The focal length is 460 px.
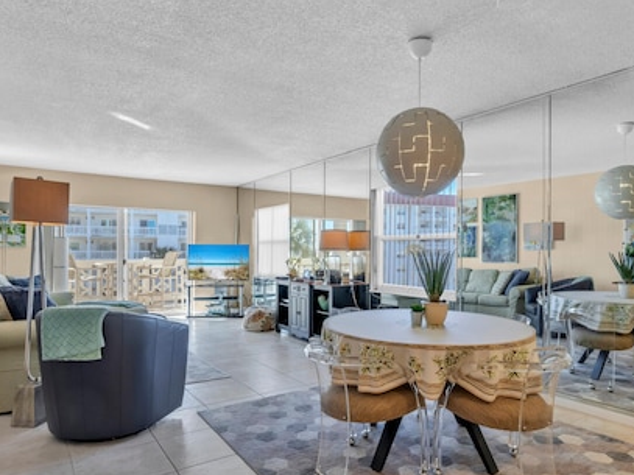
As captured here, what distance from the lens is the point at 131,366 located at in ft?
9.79

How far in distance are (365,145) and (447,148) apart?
3.24 m

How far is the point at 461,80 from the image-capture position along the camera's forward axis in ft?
11.0

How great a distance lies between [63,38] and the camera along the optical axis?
9.62ft

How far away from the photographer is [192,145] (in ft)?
18.7

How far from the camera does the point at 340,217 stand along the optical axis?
9907mm

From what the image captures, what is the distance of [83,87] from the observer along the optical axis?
3792mm

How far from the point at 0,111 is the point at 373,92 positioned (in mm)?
3430

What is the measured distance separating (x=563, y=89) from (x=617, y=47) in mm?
750

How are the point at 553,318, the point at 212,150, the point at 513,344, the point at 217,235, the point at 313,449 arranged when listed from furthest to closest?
the point at 217,235 > the point at 212,150 > the point at 553,318 > the point at 313,449 > the point at 513,344

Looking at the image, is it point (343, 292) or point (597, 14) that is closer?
point (597, 14)

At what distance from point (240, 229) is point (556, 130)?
631 centimetres

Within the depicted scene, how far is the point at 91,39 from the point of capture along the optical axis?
9.65 feet

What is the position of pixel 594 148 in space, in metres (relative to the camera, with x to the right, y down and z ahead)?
(3.12, -1.00, 4.89)

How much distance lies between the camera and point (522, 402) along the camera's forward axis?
2.04 metres

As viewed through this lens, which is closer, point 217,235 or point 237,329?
point 237,329

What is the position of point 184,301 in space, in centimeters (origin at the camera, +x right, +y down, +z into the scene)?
(-249, 123, 903)

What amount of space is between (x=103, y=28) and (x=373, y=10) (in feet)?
5.13

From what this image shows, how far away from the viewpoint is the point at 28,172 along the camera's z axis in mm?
7486

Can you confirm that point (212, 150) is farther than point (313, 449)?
Yes

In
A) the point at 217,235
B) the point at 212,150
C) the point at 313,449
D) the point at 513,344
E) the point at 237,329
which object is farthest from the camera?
the point at 217,235

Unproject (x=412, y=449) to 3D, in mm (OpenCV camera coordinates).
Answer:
(592, 1307, 2758)

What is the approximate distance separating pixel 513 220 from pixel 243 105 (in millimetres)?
4769
